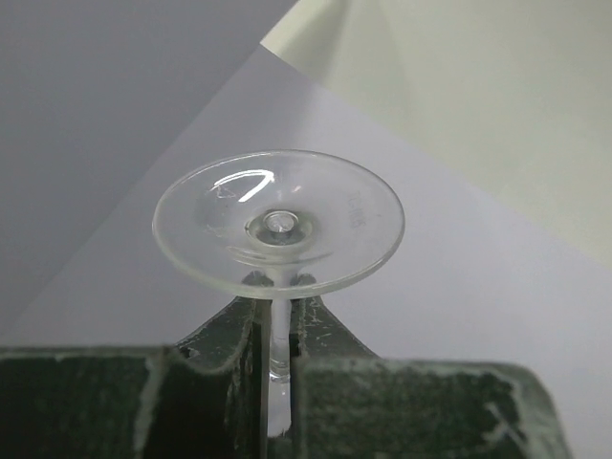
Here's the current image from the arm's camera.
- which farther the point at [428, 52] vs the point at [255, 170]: the point at [428, 52]
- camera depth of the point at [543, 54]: 86.6 centimeters
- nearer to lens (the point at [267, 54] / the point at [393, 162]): the point at [393, 162]
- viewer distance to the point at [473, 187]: 68.5 centimeters
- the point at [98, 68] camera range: 60.1 centimeters
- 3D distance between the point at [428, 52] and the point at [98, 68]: 67.2 centimeters
